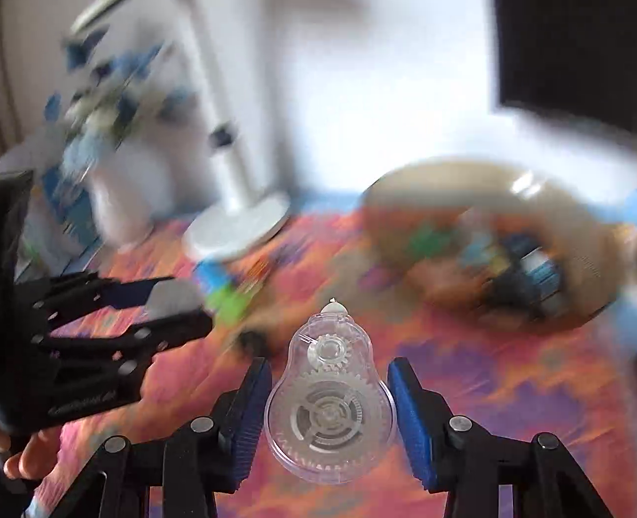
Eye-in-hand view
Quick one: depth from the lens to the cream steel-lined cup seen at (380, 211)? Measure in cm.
Not in this picture
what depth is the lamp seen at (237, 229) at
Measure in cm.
40.2 centimetres
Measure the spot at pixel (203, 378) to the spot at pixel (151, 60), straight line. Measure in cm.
48.8 centimetres
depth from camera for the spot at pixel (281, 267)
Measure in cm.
34.2 centimetres
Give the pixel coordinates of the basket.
(497, 253)
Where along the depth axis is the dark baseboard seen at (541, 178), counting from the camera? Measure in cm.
Not in view
